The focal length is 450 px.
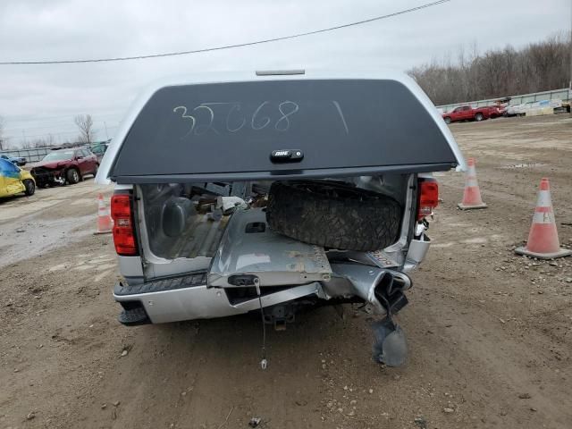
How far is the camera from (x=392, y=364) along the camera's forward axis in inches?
116

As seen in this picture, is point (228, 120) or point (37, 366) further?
point (37, 366)

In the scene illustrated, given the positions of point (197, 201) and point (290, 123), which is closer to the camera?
point (290, 123)

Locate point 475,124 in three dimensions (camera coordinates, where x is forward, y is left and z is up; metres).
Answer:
(36.50, -15.45, 7.34)

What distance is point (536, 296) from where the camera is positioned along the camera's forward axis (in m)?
4.16

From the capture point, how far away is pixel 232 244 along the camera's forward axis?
131 inches

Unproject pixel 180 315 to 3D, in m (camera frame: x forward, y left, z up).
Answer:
(2.92, 0.69, -0.66)

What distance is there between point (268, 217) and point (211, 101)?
0.90m

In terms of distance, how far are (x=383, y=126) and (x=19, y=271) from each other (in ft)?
19.4

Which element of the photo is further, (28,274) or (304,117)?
(28,274)

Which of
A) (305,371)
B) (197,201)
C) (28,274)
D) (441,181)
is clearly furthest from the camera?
(441,181)

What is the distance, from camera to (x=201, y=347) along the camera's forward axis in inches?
145

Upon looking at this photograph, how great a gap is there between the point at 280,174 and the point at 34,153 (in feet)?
173

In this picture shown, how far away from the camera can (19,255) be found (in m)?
7.51

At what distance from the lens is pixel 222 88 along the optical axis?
290 cm

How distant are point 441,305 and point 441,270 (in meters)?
0.97

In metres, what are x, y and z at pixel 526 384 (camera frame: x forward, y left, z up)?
(2.91, -1.57, -1.11)

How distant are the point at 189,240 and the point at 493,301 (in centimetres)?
284

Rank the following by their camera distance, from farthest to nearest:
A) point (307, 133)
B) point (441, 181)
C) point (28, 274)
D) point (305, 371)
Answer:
point (441, 181) → point (28, 274) → point (305, 371) → point (307, 133)

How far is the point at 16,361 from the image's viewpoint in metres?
3.72

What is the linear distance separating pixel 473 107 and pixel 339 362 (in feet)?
150

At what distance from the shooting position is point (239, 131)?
275 cm

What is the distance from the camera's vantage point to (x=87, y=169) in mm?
21578
